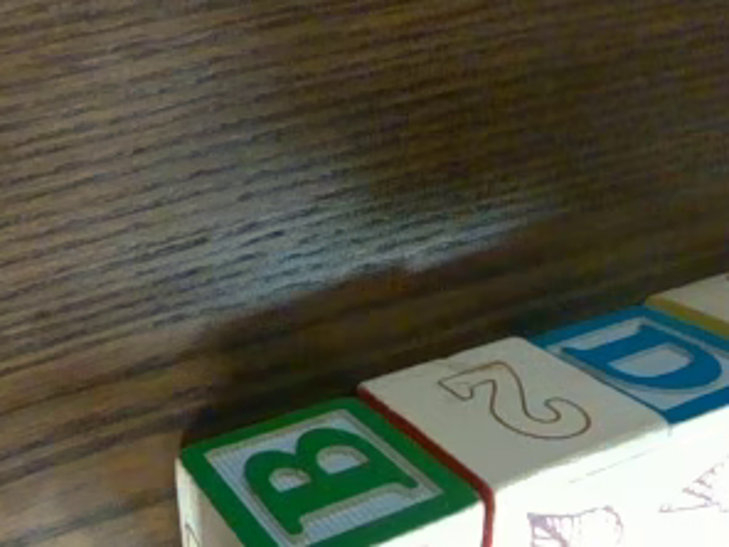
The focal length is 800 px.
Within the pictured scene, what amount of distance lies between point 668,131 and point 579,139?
20 mm

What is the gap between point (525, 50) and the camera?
0.120 m

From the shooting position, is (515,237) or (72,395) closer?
(72,395)

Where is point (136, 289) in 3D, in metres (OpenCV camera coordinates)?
(-0.028, 0.002, 0.097)

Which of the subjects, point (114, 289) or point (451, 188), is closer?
point (114, 289)

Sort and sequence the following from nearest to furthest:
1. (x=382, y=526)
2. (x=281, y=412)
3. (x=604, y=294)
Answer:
(x=382, y=526) → (x=281, y=412) → (x=604, y=294)

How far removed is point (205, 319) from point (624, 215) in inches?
3.00

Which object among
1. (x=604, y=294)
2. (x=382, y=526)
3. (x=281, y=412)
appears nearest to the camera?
(x=382, y=526)

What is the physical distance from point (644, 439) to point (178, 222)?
6.6 centimetres

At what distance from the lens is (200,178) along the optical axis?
3.84 inches

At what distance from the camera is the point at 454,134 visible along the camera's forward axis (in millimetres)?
118

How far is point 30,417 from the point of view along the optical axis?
3.68 inches

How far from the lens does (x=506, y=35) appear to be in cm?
11.8

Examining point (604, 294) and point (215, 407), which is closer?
point (215, 407)

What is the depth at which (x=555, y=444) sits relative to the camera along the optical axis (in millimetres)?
106

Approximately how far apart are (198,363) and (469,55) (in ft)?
0.182

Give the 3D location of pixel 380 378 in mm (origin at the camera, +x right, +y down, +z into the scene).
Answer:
(2, 16, 120)

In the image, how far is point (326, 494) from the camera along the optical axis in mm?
97

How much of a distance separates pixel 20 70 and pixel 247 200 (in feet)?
0.105

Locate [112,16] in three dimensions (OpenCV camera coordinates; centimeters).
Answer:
(-2.8, -2.8, 8.6)

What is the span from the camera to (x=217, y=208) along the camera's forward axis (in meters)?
0.100

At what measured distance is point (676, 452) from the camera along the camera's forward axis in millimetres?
115
